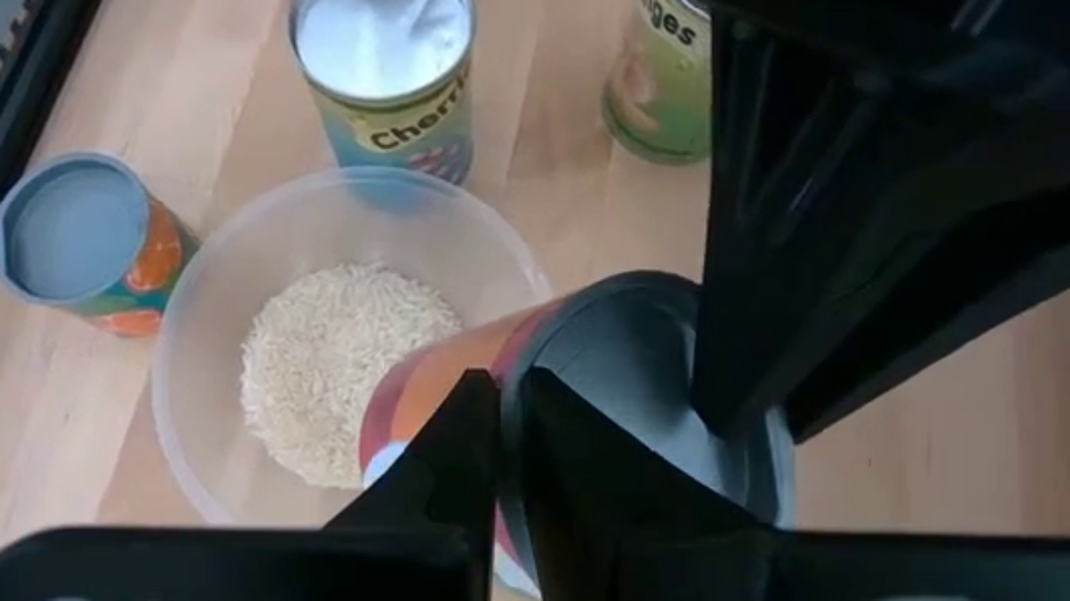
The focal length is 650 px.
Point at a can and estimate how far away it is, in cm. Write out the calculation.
Pixel: (381, 13)
Edge pixels: (300, 64), (469, 64)
Span in pixels = 469 - 300 = 169 px
Real span: about 6.0 cm
Distance from the camera = focal length * real span / span in pixels = 650 * 6.0 / 169 = 23.1 cm
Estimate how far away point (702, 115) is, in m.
0.28
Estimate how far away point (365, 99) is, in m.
0.23
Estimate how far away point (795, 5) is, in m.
0.09
